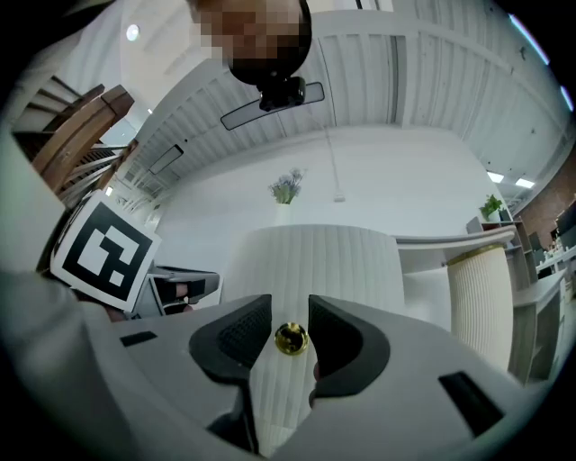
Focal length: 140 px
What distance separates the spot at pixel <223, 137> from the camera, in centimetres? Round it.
181
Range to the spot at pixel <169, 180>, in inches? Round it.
101
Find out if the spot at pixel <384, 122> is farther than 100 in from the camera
no
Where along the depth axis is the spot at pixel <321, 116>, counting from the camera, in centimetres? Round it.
146
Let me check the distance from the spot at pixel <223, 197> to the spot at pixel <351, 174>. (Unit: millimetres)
1426
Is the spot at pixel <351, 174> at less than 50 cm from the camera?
no
